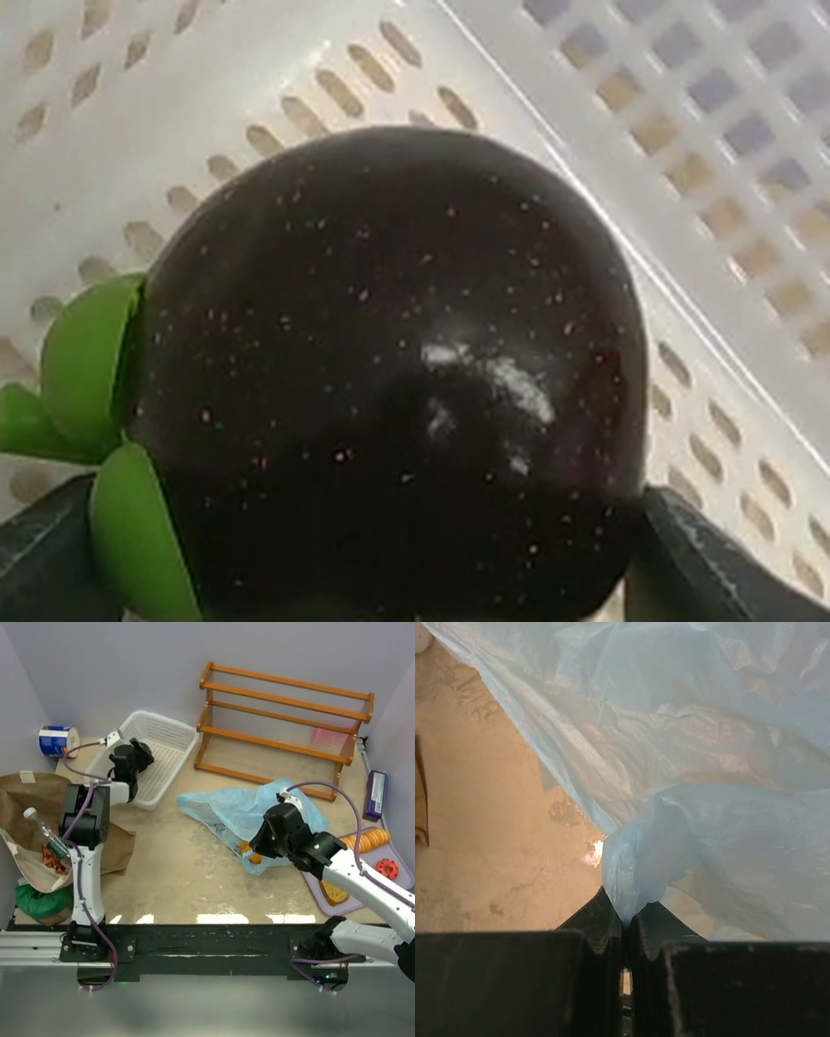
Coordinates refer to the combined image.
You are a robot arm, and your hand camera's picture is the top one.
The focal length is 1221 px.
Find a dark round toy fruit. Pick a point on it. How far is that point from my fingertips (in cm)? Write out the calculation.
Where the fingertips would meet: pixel (374, 522), depth ≈ 14.8 cm
Dark round toy fruit: pixel (391, 370), depth ≈ 11.7 cm
Ahead = object depth − fingertip depth = 11.7 − 14.8 = -3.1 cm
Right of the fingertips ≈ 0.3 cm
Down from the fingertips ≈ -2.0 cm
Straight-line distance = √(ahead² + right² + down²) = √((-3.1)² + 0.3² + (-2.0)²) = 3.7 cm
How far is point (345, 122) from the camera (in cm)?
20.5
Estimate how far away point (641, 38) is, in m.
0.212
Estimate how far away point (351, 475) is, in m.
0.117
